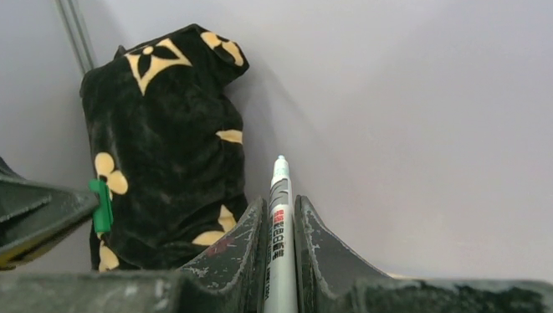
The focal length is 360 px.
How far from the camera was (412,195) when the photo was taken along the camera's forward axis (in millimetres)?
692

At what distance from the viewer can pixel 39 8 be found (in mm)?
797

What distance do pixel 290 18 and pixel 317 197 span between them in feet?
1.216

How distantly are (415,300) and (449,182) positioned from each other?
2.266ft

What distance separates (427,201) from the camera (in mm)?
683

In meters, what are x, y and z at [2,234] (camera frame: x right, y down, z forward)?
(-0.197, 0.056, 0.268)

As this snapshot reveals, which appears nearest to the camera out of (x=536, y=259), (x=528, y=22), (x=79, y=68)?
(x=528, y=22)

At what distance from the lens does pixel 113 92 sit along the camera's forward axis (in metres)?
0.673

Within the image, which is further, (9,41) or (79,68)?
(79,68)

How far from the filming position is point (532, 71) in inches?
20.68

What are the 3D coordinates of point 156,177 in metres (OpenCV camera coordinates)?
(-0.212, 0.037, 0.648)

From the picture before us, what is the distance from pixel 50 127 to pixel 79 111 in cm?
7.8

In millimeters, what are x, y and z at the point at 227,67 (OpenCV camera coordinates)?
(-91, -165, 675)

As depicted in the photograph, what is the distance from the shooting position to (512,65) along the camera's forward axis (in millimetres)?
534

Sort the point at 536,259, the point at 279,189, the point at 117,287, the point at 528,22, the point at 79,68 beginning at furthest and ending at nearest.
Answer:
the point at 79,68 → the point at 536,259 → the point at 528,22 → the point at 279,189 → the point at 117,287

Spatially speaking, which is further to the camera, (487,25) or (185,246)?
(185,246)

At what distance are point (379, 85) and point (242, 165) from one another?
0.295 metres

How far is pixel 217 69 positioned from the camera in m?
0.684

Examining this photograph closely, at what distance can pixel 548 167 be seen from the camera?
566 millimetres

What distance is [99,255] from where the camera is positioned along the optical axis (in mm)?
724

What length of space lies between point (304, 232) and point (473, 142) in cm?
60.2

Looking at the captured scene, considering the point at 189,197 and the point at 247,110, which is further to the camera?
the point at 247,110

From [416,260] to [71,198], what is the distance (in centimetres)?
66.6
